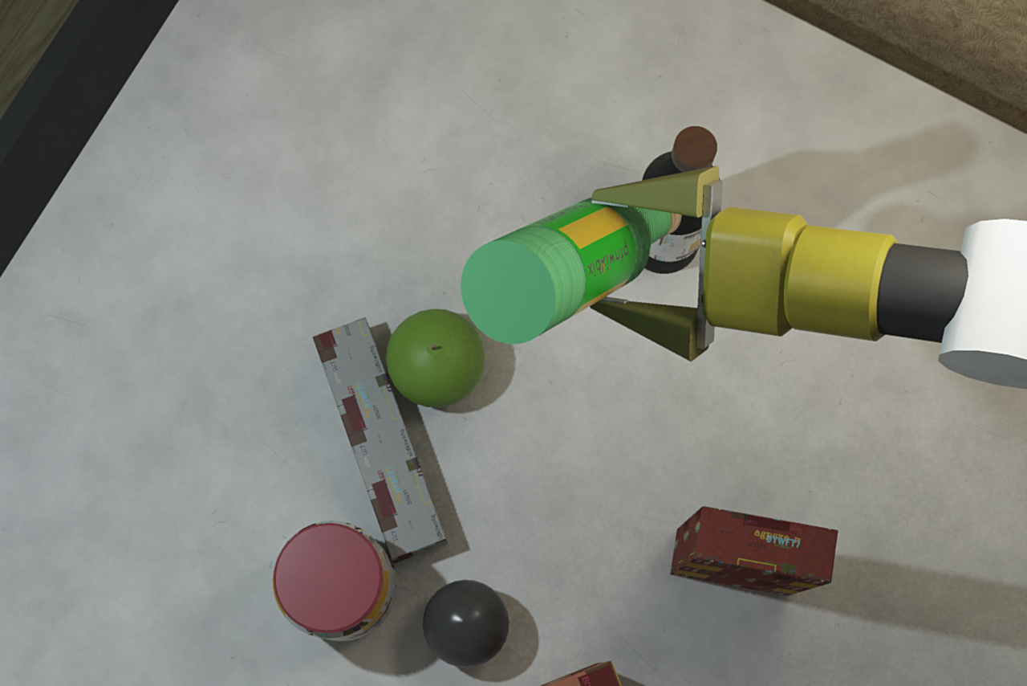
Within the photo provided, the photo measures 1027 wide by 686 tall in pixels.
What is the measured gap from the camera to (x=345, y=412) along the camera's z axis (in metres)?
1.225

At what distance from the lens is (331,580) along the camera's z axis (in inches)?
44.28

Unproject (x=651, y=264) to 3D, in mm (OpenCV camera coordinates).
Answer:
(113, -64, 1270)

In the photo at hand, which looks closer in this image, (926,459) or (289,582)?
(289,582)

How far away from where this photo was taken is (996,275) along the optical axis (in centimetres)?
83.5

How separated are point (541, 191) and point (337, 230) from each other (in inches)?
6.86

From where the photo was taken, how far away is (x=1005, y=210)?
130.0 cm

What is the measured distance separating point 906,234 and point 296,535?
1.845ft

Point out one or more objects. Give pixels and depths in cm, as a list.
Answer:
- jar (334, 581): 112.4 cm
- box (753, 552): 106.9 cm

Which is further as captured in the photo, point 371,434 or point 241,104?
point 241,104

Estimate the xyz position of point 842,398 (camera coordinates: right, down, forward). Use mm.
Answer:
(268, 45, 1267)

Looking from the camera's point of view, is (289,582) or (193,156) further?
(193,156)

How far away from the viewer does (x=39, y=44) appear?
6.740 feet

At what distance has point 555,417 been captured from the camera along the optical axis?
1.263 m

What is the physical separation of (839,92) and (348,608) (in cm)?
60.1

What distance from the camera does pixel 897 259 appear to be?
0.869 meters

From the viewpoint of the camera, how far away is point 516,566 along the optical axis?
4.060ft

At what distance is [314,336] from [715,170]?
0.426 m
